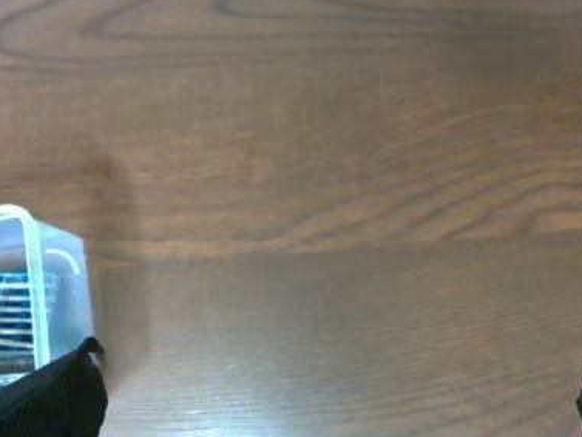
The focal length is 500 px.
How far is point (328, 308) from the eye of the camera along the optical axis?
1.476ft

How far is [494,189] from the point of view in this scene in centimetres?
44.7

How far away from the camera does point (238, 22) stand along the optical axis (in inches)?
20.17

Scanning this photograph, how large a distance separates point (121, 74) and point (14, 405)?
19.36 inches

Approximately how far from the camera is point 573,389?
1.340ft

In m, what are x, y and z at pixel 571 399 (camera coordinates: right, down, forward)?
(0.240, 0.154, 0.407)

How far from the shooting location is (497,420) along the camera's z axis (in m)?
0.41

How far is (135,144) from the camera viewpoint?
503mm

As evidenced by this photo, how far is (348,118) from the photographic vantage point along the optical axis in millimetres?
478

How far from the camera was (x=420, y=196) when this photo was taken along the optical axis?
455 millimetres

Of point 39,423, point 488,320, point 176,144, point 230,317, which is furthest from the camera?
point 176,144

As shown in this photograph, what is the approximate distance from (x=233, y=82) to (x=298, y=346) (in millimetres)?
262

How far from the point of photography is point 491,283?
17.05 inches

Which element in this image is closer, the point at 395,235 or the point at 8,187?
the point at 395,235

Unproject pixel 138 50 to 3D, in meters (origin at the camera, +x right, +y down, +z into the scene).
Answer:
(-0.154, -0.172, 0.522)

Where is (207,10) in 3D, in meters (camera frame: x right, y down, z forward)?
(-0.085, -0.215, 0.519)

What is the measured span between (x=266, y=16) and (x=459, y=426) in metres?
0.43

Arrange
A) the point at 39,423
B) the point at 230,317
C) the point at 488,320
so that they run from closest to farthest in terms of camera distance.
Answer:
the point at 39,423 < the point at 488,320 < the point at 230,317

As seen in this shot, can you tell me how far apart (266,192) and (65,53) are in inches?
10.21

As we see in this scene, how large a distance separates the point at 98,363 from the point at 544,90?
0.49m

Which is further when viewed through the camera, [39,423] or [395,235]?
[395,235]

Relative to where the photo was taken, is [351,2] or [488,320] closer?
[488,320]

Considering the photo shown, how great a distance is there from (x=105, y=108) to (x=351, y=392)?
36.1 cm
